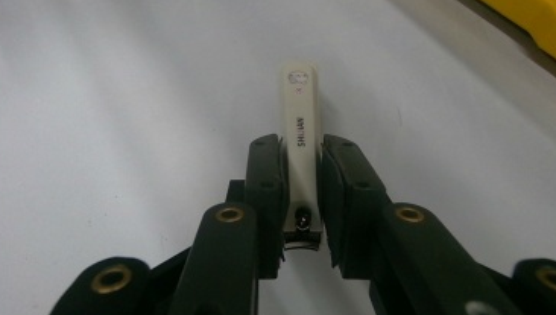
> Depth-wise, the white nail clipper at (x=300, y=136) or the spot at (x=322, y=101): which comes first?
It looks like the white nail clipper at (x=300, y=136) is nearer.
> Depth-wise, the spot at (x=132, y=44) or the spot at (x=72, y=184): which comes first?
It looks like the spot at (x=72, y=184) is nearer.
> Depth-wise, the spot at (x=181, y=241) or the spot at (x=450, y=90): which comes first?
It looks like the spot at (x=181, y=241) is nearer.
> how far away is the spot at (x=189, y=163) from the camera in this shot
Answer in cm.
The camera is 13.3 centimeters from the spot at (x=189, y=163).
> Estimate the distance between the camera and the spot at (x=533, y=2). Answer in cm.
14.6 centimeters.
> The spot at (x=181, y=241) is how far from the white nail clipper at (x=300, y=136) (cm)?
Estimated: 5.9 centimeters.
